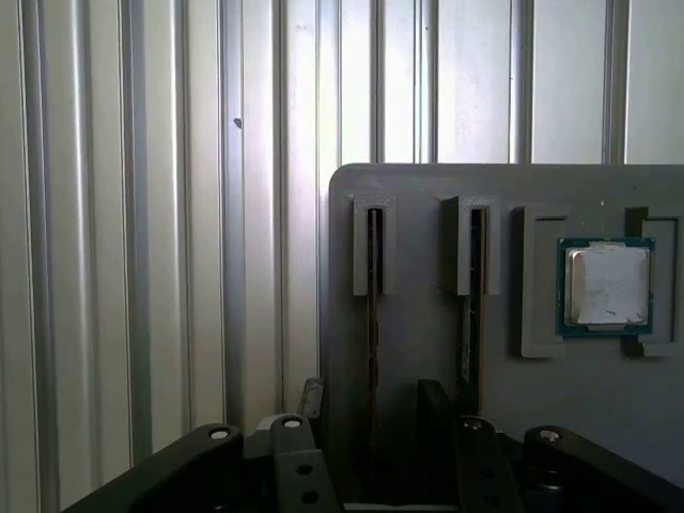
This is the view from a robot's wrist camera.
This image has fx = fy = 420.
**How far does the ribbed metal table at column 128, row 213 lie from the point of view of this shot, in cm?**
17.2

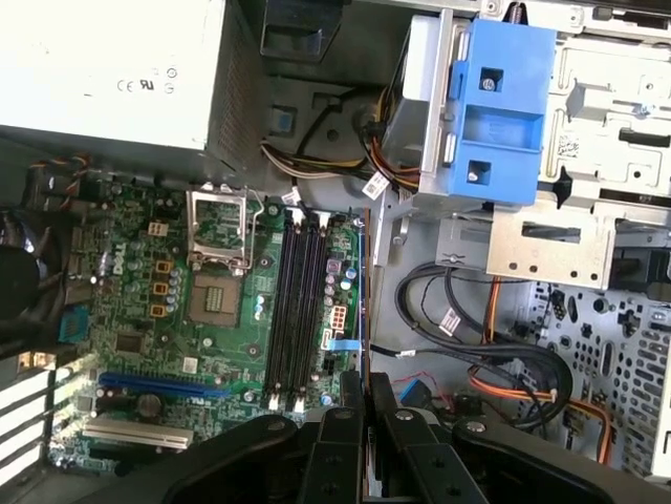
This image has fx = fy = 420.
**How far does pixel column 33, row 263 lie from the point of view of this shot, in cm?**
26.2

